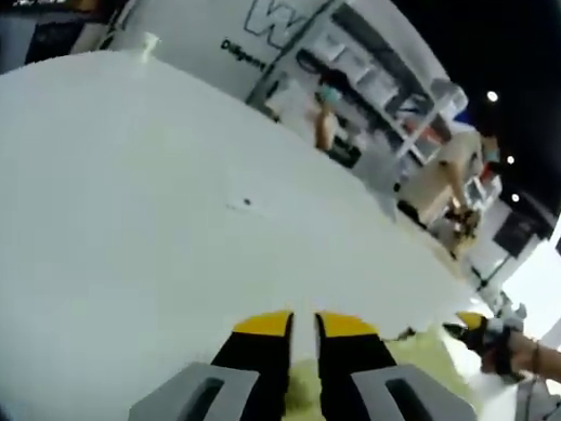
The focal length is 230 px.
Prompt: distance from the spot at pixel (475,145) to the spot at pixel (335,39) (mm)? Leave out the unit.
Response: 1406

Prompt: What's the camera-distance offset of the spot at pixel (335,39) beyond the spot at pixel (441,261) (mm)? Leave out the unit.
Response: 644

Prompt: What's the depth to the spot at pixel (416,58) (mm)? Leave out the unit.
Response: 2079

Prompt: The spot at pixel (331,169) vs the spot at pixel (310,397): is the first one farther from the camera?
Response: Yes

